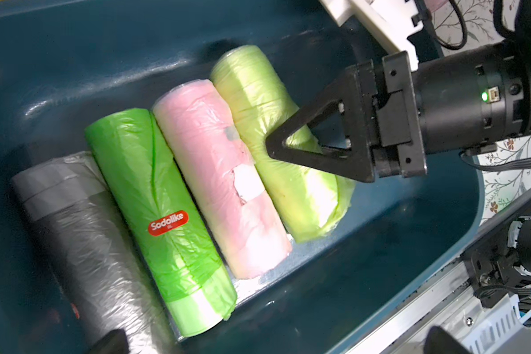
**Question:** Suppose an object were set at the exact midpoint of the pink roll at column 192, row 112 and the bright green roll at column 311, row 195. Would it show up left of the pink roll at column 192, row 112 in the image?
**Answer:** no

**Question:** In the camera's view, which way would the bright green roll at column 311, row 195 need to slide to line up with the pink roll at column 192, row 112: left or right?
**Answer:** left

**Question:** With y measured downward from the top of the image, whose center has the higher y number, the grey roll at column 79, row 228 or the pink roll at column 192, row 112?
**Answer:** the grey roll

